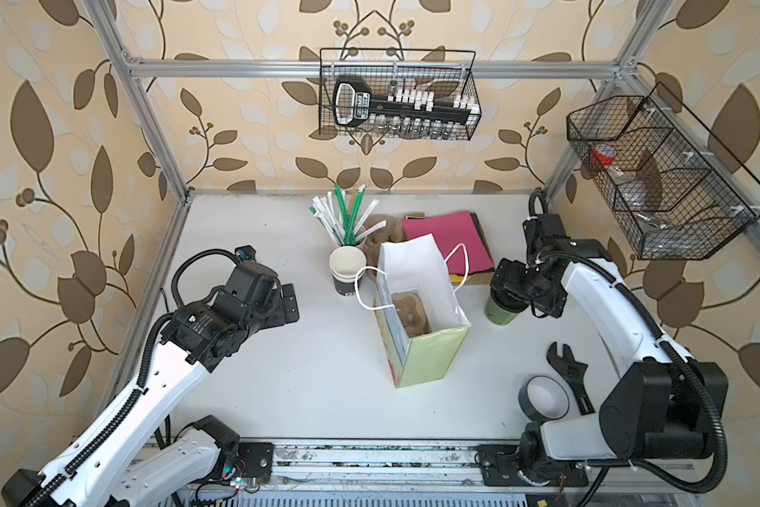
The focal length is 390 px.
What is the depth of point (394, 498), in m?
0.722
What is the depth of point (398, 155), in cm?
114.9
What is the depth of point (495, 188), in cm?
124.5
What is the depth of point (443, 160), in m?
1.170
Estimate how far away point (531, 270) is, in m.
0.690
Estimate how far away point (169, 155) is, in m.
1.145
